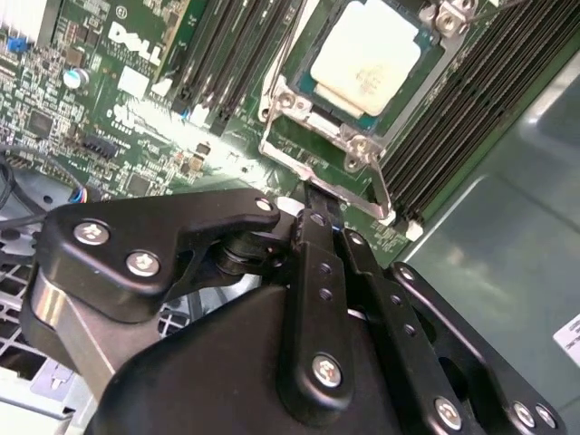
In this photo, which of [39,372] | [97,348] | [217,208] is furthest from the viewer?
[39,372]

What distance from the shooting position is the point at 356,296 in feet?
0.336

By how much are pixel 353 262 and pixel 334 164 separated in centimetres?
10.5

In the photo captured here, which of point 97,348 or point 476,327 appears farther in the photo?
point 476,327

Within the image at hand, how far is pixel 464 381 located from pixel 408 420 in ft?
0.125

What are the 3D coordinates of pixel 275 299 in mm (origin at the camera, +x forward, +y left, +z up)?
(84, 3, -20)

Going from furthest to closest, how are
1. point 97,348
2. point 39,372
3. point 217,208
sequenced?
1. point 39,372
2. point 217,208
3. point 97,348

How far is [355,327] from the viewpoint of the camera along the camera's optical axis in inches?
3.48

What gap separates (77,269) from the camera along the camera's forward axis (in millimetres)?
64

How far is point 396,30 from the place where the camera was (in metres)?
0.169

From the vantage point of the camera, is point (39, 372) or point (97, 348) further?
point (39, 372)

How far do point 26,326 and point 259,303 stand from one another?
5.1 centimetres

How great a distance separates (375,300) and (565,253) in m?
0.101

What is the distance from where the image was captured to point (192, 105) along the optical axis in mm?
178

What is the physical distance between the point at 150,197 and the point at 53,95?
144 mm

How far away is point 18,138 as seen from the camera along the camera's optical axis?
7.74 inches

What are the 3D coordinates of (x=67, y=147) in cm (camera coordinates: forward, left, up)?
(19.9, 12.4, 3.8)

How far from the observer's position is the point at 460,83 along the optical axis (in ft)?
0.604

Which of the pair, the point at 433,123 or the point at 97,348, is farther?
the point at 433,123

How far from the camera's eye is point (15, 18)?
16.4 centimetres

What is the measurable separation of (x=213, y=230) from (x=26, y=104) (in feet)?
0.538

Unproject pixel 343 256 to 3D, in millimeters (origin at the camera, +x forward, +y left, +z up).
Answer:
(120, -18, -13)

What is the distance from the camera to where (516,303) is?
5.93 inches
